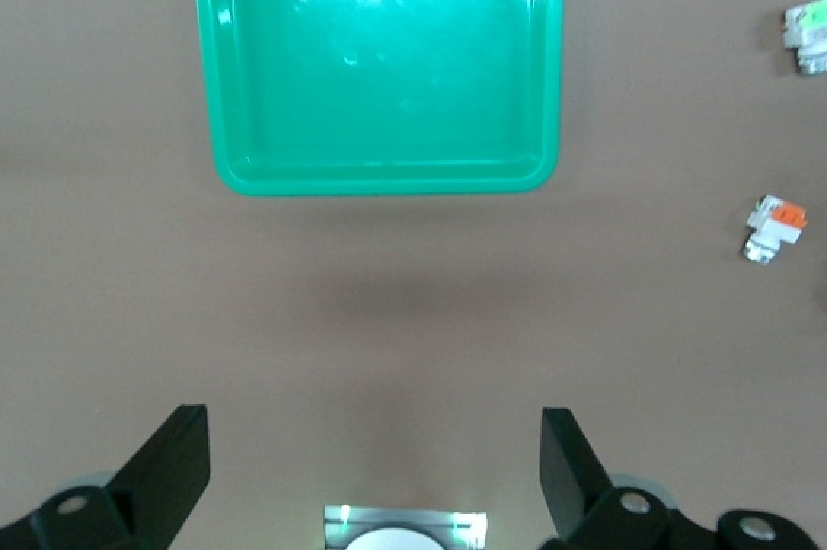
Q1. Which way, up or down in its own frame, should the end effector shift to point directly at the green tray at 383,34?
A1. In the gripper frame, the vertical direction toward the green tray at 383,34 is up.

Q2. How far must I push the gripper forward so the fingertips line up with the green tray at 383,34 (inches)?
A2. The approach depth from the fingertips to the green tray at 383,34 is about 15.5in.

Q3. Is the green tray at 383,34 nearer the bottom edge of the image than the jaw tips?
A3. No.

